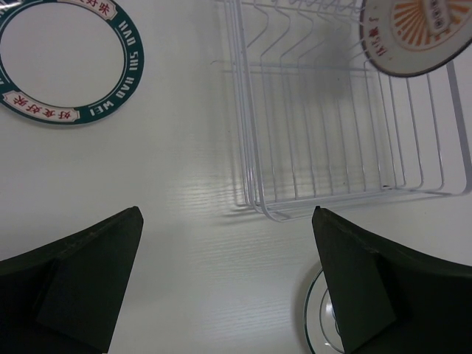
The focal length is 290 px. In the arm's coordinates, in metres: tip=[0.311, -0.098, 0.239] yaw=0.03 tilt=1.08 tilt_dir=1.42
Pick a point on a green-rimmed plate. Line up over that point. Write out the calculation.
Green-rimmed plate: pixel (63, 60)
Spot straight below the gripper: (176, 223)
Offset right in the image ≈ -0.140 m
Offset up in the image ≈ 0.193 m
Image right, in the arm's axes = (cos(yaw), sin(yaw)) = (cos(0.03), sin(0.03)) = (1.000, 0.030)
Image up, in the arm's axes = (-sin(yaw), cos(yaw)) = (-0.030, 1.000)
Move = offset right · image right + offset up · image up = -0.140 · (1.000, 0.030) + 0.193 · (-0.030, 1.000) = (-0.146, 0.189) m
New position = tip + move = (0.311, -0.098) + (-0.146, 0.189) = (0.165, 0.091) m
Length of the move = √((-0.146)² + 0.189²) = 0.239 m
Lined up already (within 0.02 m)? 0.239 ≥ 0.02, so no
